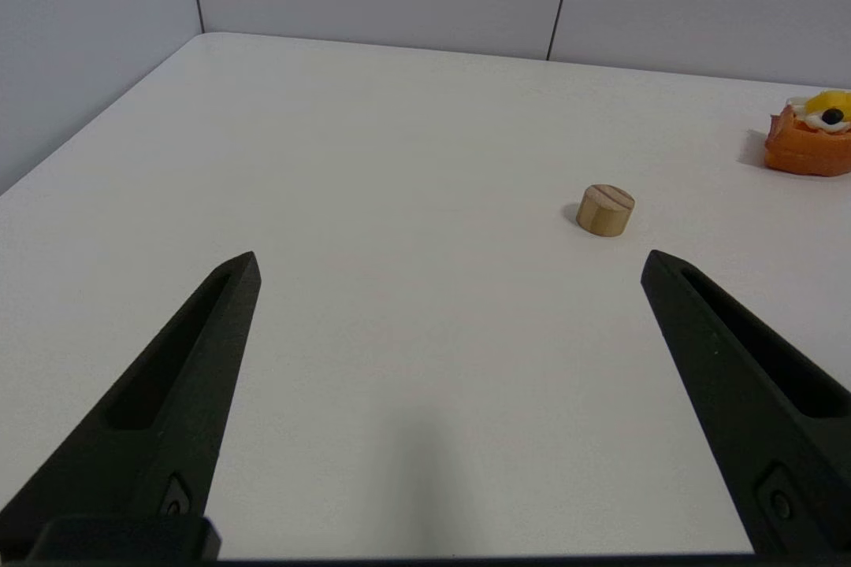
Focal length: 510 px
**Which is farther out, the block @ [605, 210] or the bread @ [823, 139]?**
the bread

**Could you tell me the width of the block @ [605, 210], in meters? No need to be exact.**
0.03 meters

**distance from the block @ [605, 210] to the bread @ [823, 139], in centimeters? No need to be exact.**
22 centimeters

